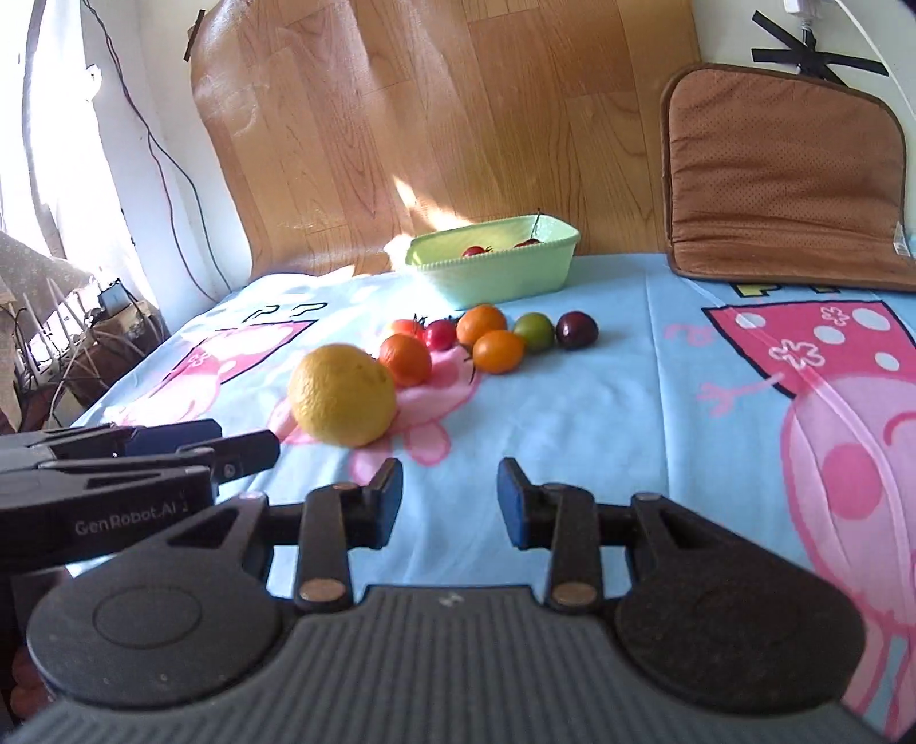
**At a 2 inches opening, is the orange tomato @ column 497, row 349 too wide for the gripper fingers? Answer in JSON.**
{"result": false}

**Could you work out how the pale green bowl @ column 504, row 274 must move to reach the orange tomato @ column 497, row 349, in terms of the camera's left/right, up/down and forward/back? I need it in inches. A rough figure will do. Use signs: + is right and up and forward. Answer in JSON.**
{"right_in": -1, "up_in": -3, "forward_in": -4}

